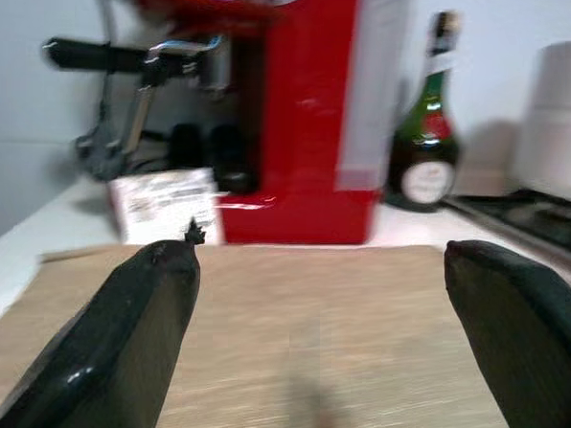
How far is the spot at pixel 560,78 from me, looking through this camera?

42.3 cm.

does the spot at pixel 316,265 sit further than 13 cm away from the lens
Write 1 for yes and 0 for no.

1

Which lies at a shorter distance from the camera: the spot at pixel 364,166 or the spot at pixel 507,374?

The spot at pixel 507,374.

